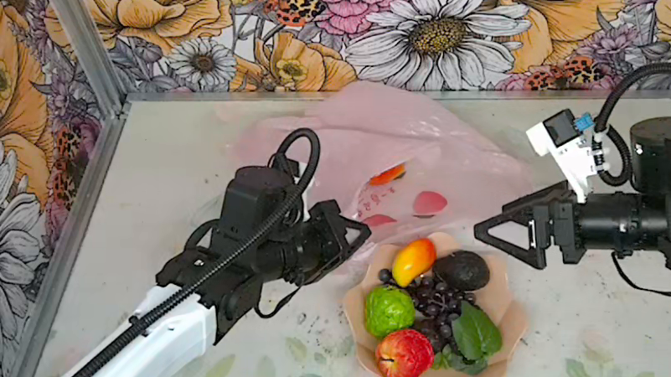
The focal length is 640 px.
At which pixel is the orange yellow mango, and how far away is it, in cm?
(414, 259), 92.0 cm
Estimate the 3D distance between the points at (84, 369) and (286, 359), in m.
0.459
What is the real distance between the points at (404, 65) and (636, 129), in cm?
69.8
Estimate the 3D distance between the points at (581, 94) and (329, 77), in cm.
51.4
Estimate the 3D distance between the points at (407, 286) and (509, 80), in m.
0.538
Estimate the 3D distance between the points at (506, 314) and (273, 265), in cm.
38.8
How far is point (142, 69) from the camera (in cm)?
124.7
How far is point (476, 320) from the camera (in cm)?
86.4
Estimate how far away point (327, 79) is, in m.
1.266
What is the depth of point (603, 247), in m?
0.631
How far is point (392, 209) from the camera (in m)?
1.074
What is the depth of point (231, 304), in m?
0.595
